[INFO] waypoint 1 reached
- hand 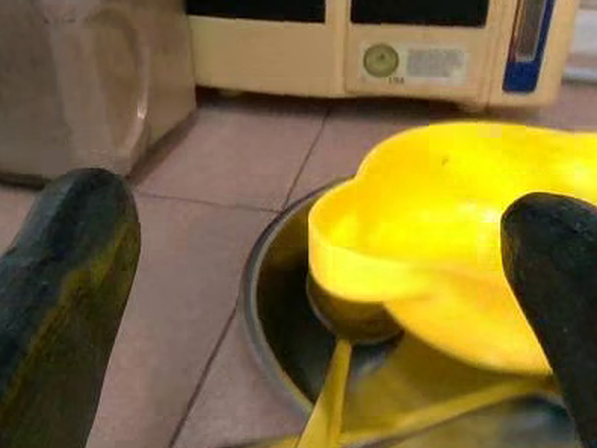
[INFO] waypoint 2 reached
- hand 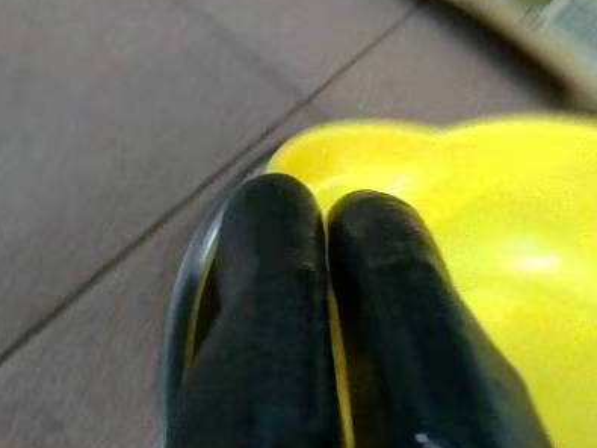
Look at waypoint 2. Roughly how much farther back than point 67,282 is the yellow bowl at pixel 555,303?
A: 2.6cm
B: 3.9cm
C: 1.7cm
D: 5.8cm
B
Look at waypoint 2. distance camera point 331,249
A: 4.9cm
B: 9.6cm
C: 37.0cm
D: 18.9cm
B
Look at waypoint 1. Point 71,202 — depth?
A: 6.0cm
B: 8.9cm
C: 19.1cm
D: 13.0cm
B
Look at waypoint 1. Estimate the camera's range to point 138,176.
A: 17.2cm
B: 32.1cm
B
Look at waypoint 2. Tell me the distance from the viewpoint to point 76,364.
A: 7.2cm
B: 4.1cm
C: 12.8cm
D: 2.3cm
C
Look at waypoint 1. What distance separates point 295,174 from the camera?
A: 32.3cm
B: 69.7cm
A
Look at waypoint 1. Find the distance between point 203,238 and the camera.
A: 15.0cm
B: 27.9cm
B
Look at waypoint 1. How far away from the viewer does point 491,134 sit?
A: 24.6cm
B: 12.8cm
A
